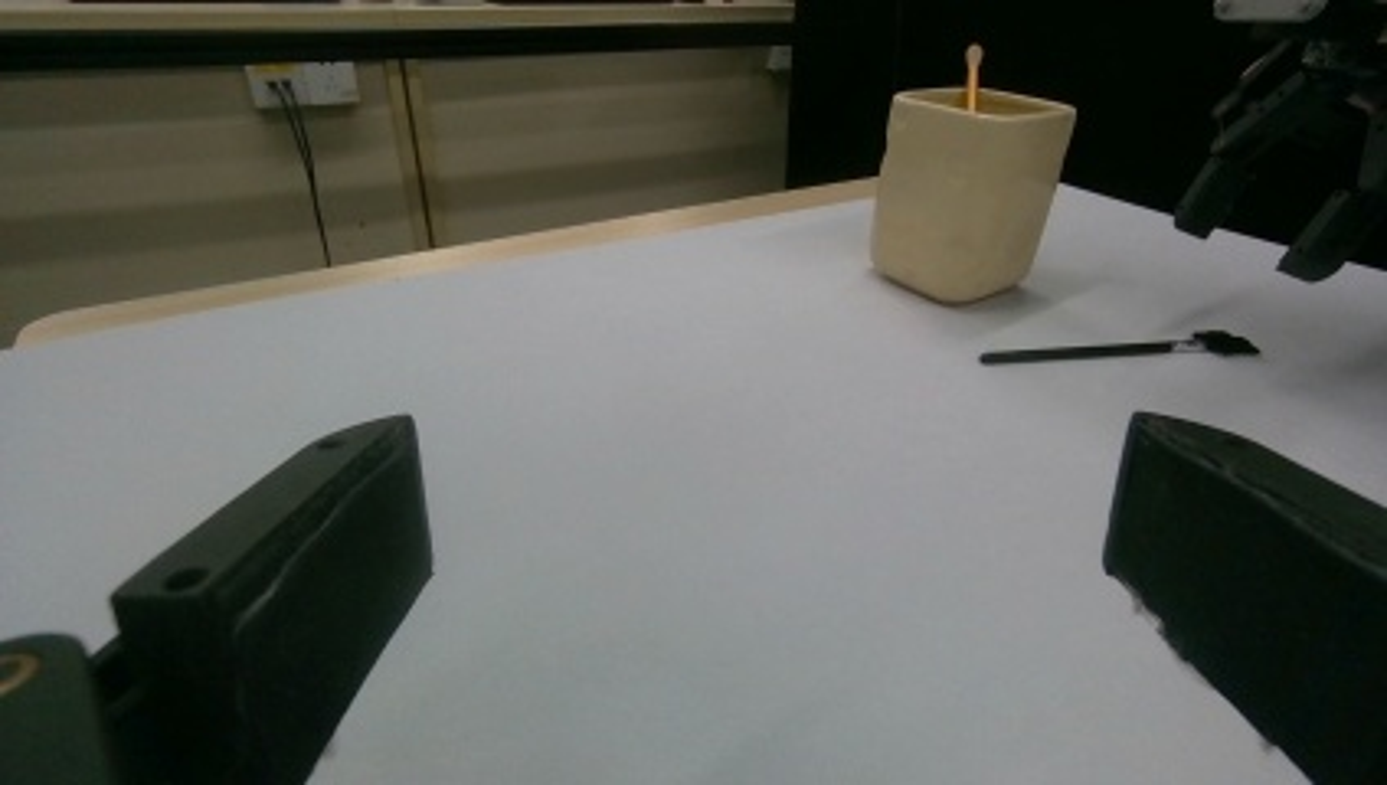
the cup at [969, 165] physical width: 9.8 cm
